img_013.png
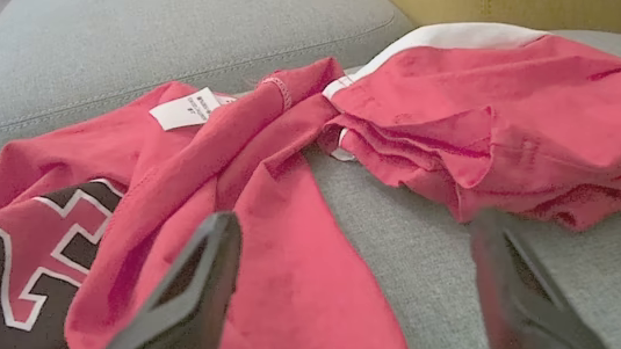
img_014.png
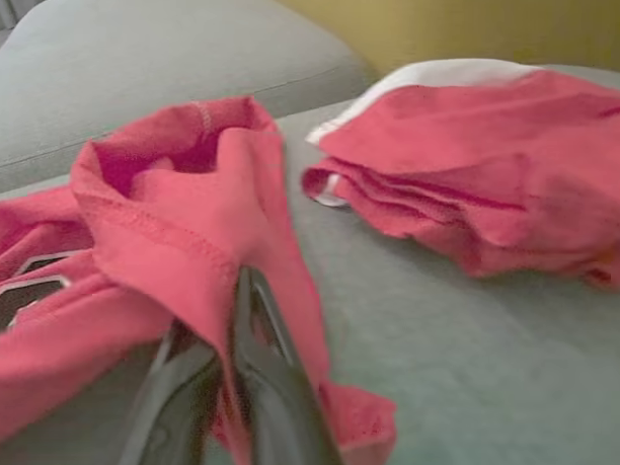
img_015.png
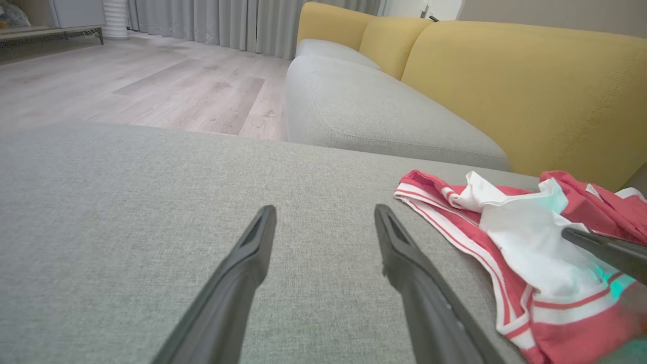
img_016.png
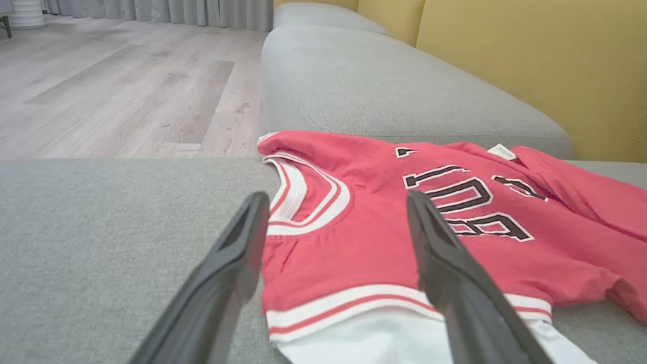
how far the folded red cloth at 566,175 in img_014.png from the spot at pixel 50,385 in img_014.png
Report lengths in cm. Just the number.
17.6

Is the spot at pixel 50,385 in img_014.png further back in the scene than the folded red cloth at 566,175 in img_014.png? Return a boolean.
False

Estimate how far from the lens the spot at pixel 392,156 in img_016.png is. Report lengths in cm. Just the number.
32.4

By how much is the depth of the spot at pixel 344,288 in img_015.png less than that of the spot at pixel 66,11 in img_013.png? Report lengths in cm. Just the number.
59.3

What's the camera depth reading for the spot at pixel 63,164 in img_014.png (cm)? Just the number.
51.1

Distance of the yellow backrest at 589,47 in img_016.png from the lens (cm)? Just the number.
67.3

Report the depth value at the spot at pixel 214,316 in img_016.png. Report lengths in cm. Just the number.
6.8

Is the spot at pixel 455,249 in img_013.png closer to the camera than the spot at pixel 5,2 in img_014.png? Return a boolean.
True

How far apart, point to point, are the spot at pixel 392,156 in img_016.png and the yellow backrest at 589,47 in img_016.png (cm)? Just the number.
65.1

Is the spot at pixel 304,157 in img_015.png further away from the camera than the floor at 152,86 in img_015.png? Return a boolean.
False

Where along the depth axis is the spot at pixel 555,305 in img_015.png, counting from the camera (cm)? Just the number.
16.6

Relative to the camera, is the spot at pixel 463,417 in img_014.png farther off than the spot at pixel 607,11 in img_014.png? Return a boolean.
False

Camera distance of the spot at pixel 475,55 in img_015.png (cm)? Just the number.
90.8

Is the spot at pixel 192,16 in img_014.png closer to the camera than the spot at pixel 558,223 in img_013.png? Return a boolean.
False

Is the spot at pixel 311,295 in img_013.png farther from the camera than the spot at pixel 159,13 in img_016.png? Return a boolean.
False

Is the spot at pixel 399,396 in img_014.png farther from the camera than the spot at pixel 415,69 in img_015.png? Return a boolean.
False

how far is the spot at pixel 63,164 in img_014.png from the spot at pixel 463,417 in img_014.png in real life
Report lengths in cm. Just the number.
48.6

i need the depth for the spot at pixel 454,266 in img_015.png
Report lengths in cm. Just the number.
20.0

